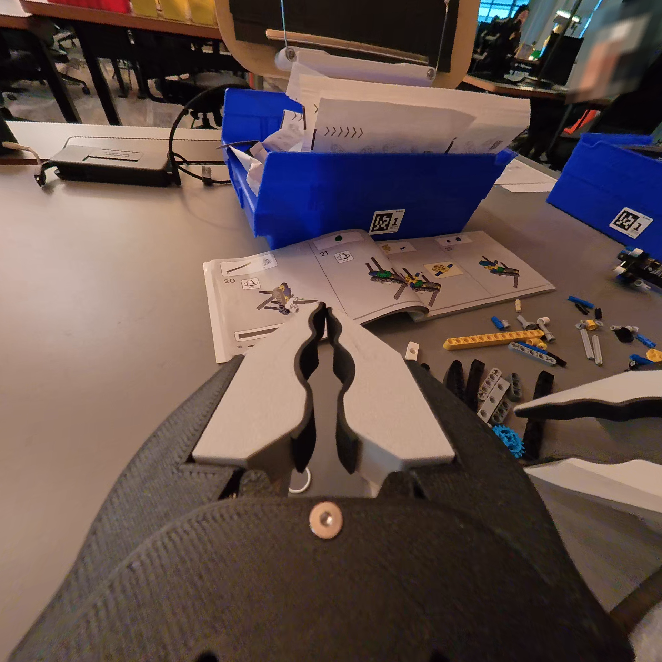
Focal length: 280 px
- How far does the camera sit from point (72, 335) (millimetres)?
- It's about 206 mm away.
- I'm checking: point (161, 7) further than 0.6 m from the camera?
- yes
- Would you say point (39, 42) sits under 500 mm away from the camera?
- no
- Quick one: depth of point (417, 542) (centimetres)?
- I'd say 4.7 cm.
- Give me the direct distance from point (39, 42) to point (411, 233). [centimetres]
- It comes to 190.0 cm.
